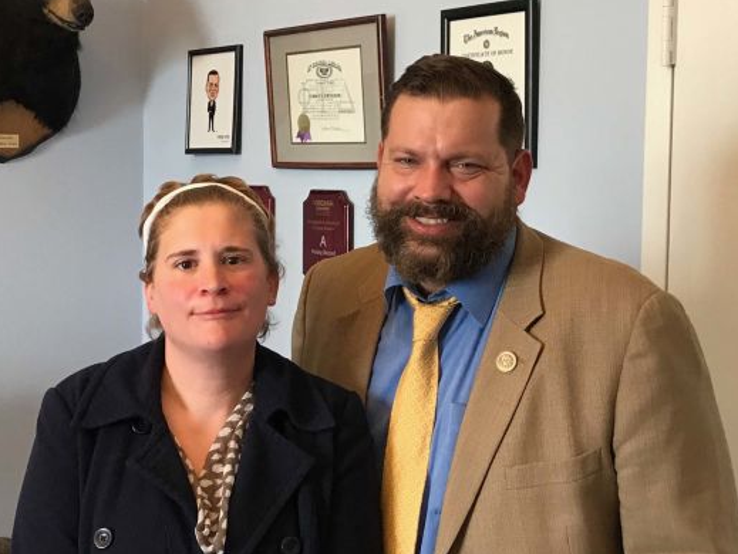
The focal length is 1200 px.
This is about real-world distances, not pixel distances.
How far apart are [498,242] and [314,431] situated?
0.32 meters

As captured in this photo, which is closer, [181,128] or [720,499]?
[720,499]

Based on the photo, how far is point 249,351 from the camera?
1536mm

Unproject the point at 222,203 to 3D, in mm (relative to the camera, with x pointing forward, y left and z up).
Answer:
(1494, 183, 92)

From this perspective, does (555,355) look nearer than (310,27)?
Yes

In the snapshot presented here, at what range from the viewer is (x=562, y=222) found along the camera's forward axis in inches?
80.8

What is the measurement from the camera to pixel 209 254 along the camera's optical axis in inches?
57.4

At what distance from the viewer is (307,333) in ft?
5.75

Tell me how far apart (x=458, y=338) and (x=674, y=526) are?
13.0 inches

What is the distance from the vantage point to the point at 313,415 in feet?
4.90

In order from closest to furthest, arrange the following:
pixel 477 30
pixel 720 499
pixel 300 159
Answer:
1. pixel 720 499
2. pixel 477 30
3. pixel 300 159

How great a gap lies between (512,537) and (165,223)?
562 mm

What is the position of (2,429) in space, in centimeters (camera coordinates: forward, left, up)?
(284, 89, -37)

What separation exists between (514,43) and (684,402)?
87 cm

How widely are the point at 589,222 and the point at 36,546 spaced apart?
1.04 metres

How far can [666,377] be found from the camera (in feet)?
4.65

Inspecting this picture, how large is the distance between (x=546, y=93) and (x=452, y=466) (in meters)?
0.83

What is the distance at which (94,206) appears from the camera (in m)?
2.96

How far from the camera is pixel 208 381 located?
1.51 m

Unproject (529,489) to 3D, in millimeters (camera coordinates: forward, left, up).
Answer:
(1423, -181, -244)

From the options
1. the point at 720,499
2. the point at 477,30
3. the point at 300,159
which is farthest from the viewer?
the point at 300,159

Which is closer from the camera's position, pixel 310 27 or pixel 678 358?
pixel 678 358

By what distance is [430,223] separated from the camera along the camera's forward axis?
58.0 inches
